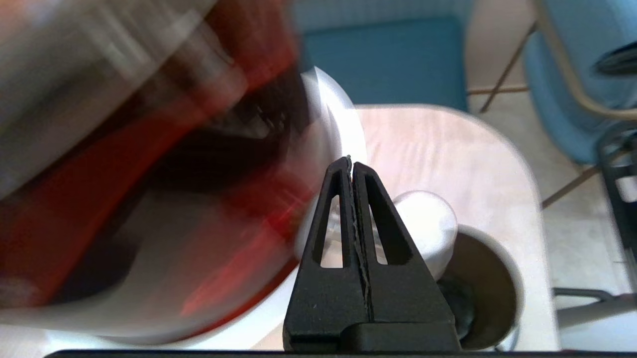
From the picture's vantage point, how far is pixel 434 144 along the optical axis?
0.461 meters

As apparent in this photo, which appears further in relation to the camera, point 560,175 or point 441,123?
point 560,175

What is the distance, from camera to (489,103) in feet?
3.891

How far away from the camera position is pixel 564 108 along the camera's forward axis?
0.715 metres

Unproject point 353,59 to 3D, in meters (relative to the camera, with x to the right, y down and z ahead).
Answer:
(0.108, -0.388, 1.017)

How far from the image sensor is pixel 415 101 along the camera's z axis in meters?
0.869

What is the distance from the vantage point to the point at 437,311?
74mm

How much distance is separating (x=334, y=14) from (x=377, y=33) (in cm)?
16.0

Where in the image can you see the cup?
(490, 294)

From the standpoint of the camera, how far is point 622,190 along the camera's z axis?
0.397 m

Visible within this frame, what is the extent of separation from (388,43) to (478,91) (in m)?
0.453

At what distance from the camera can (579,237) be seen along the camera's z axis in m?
0.947

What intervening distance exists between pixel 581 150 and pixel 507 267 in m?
0.710

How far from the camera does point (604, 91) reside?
58.7cm

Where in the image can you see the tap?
(428, 223)

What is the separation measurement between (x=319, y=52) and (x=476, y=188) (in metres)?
0.823

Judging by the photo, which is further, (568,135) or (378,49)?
(378,49)

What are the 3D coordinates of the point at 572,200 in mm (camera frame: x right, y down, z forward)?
(795, 56, 1004)

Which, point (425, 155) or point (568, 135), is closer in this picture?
point (425, 155)
